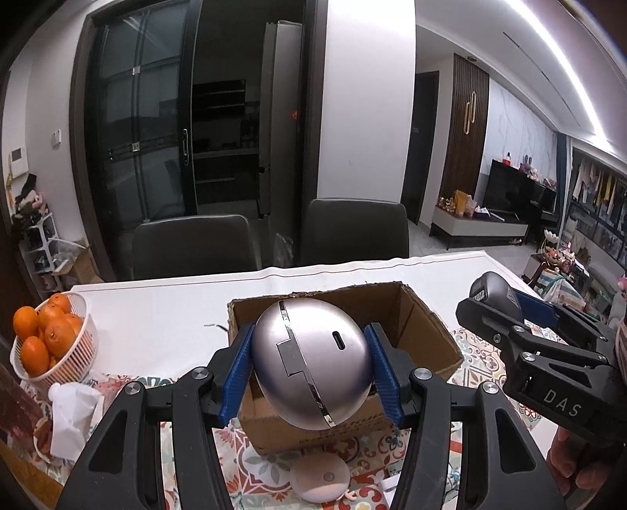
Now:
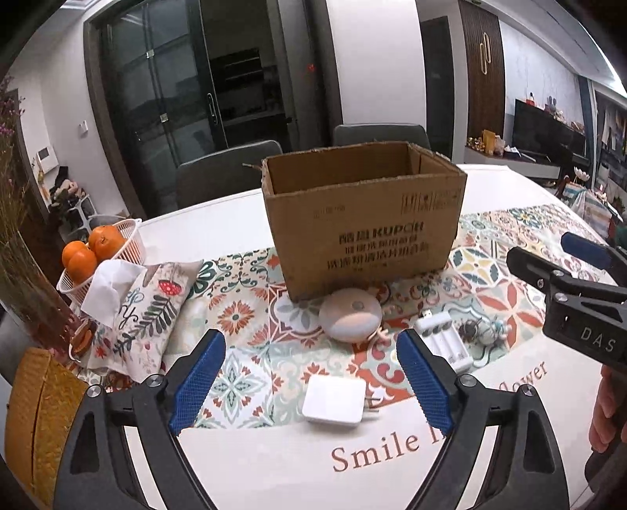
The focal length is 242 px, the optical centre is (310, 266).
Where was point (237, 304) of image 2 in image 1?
hidden
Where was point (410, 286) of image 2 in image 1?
[378, 438]
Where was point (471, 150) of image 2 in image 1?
[441, 210]
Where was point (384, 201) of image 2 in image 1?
[371, 408]
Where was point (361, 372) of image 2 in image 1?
out of view
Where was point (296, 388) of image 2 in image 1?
out of view
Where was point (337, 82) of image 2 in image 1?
[319, 136]
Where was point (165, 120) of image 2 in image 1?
[137, 150]
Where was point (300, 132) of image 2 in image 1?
[271, 183]
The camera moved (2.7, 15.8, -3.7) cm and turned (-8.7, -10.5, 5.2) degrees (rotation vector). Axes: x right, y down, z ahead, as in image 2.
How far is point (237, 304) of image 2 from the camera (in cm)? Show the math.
In image 1: hidden, so can't triangulate
Estimated depth ≈ 32.3 cm
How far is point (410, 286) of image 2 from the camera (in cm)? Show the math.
In image 1: (378, 438)
Lens distortion: too large to triangulate
Estimated depth ≈ 30.7 cm
